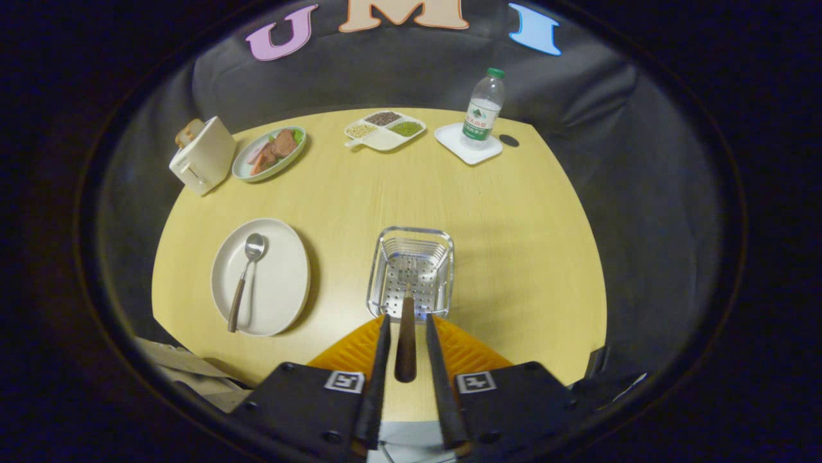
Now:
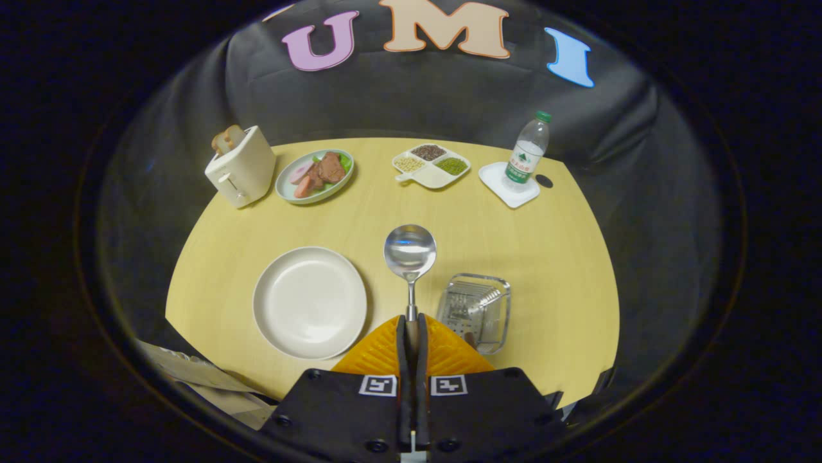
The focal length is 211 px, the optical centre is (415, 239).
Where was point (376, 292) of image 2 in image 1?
[322, 260]
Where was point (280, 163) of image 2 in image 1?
[239, 147]
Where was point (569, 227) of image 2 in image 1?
[538, 185]
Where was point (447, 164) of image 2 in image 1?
[401, 127]
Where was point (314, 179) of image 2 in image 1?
[268, 156]
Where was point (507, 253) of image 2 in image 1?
[464, 212]
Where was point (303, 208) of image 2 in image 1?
[257, 185]
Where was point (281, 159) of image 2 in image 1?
[241, 143]
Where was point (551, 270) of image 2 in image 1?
[518, 229]
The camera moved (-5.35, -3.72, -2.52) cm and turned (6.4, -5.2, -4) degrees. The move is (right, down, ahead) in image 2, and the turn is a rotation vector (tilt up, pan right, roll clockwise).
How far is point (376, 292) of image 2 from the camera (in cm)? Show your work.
Match in image 1: (322, 260)
Lens distortion: too large to triangulate
Depth by eye ≈ 32.7 cm
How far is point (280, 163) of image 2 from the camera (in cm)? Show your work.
Match in image 1: (239, 147)
Lens distortion: too large to triangulate
Depth by eye ≈ 54.7 cm
